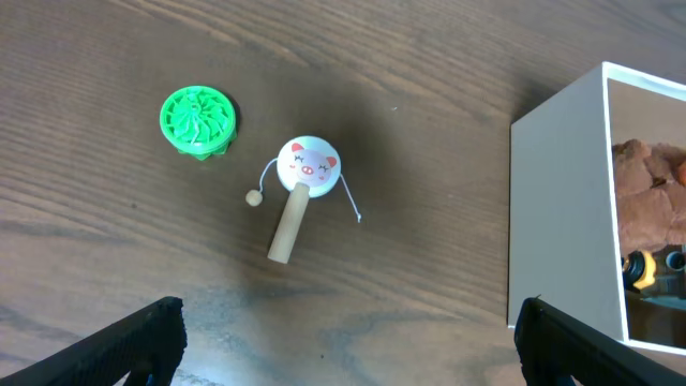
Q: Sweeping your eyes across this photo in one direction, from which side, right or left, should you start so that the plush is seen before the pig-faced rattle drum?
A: right
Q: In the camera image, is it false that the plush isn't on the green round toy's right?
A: yes
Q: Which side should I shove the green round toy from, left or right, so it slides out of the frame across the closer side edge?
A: right
